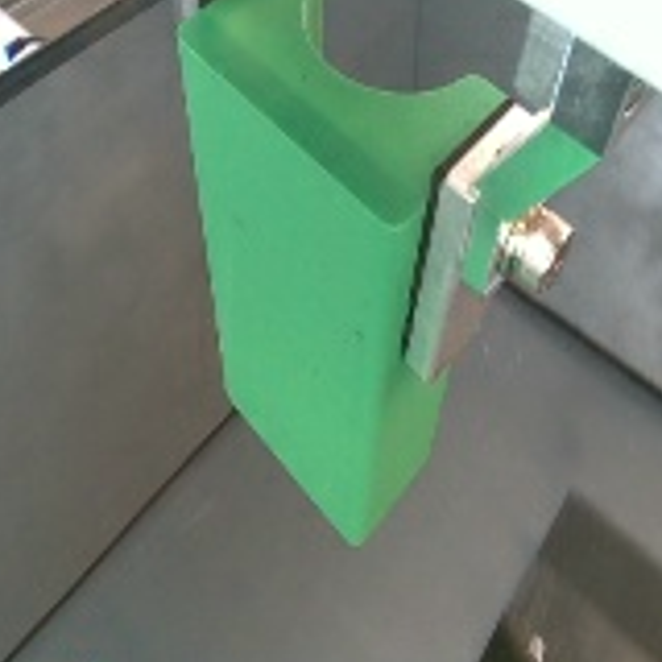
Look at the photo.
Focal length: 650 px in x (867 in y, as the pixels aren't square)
3D dist pixel (155, 101) to pixel (647, 568): 38 cm
3D dist pixel (337, 22) to pixel (213, 448): 27 cm
3D dist pixel (482, 138) to pixel (577, 283): 43 cm
